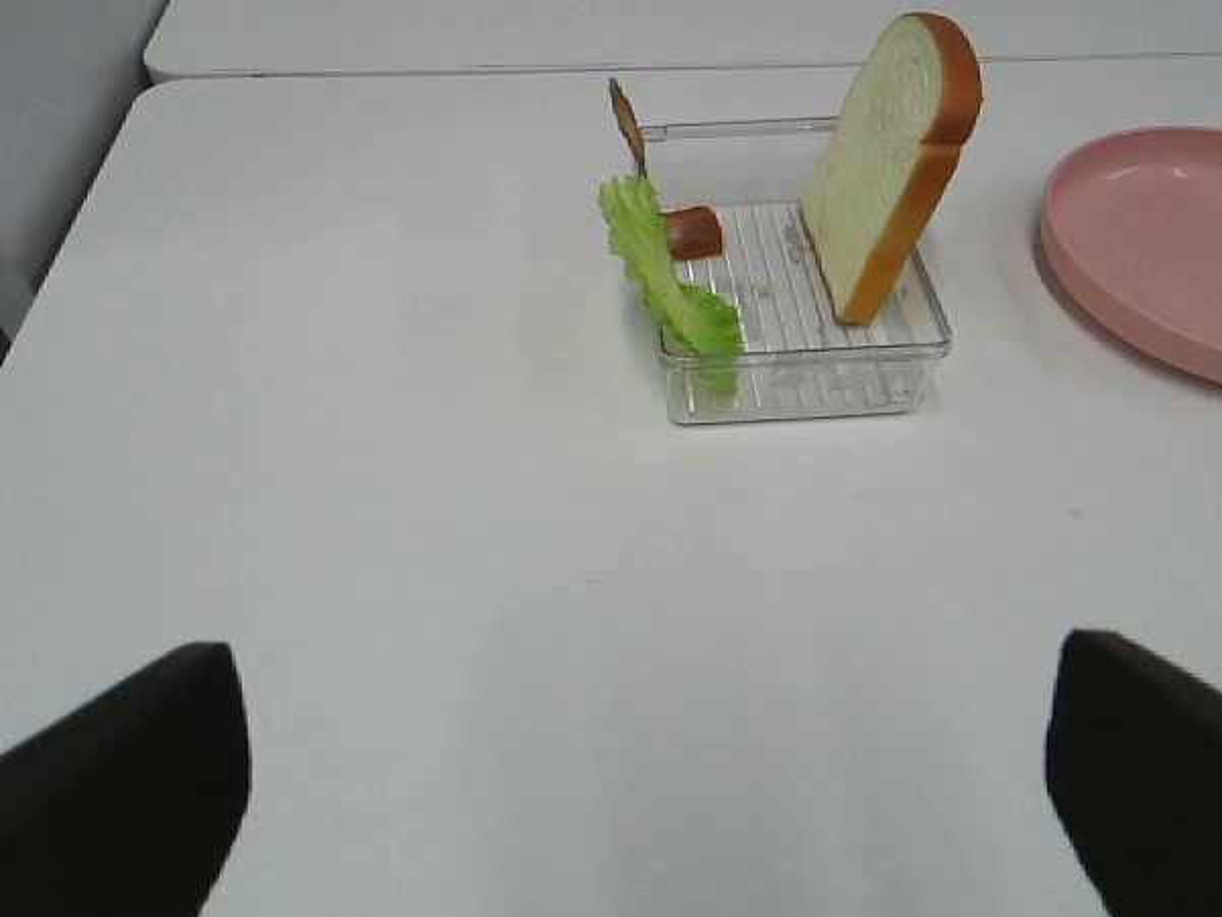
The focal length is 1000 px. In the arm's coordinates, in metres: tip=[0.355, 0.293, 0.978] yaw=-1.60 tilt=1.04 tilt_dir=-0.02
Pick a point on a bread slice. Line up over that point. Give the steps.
Bread slice: at (869, 198)
Going straight down, the gripper lands: below the image
Offset right in the image: about 0.112 m
Offset up in the image: about 0.348 m
Image right, in the arm's axes = (cos(yaw), sin(yaw)) = (cos(-1.60), sin(-1.60)) = (-0.029, -1.000)
Image up, in the arm's axes = (-sin(yaw), cos(yaw)) = (1.000, -0.029)
Move = offset right * image right + offset up * image up = 0.112 * (-0.029, -1.000) + 0.348 * (1.000, -0.029) = (0.345, -0.122) m
New position = tip + move = (0.355, 0.293) + (0.345, -0.122) = (0.700, 0.171) m
Length of the move = sqrt(0.345^2 + (-0.122)^2) = 0.366 m
Lined up before the move (within 0.02 m)? 0.366 >= 0.02, so no
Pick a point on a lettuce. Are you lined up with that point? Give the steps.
Lettuce: at (702, 324)
Going straight down, the gripper lands: below the image
Offset right in the image: about 0.030 m
Offset up in the image: about 0.284 m
Image right, in the arm's axes = (cos(yaw), sin(yaw)) = (cos(-1.60), sin(-1.60)) = (-0.029, -1.000)
Image up, in the arm's axes = (-sin(yaw), cos(yaw)) = (1.000, -0.029)
Move = offset right * image right + offset up * image up = 0.030 * (-0.029, -1.000) + 0.284 * (1.000, -0.029) = (0.283, -0.038) m
New position = tip + move = (0.355, 0.293) + (0.283, -0.038) = (0.638, 0.255) m
Length of the move = sqrt(0.283^2 + (-0.038)^2) = 0.286 m
Lined up (within 0.02 m)? 0.286 >= 0.02, so no
